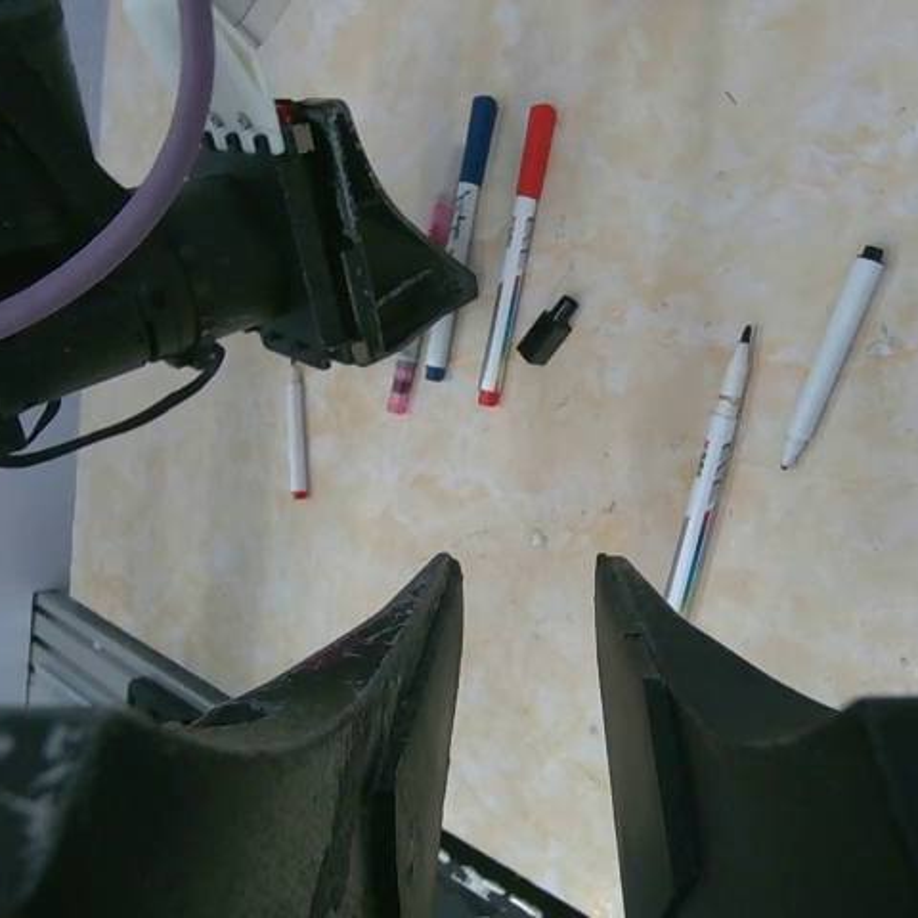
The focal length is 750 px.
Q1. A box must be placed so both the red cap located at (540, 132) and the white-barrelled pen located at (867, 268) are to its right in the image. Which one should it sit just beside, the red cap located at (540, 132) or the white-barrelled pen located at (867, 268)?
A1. the red cap

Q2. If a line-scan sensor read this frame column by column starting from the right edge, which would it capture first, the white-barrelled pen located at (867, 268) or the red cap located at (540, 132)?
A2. the white-barrelled pen

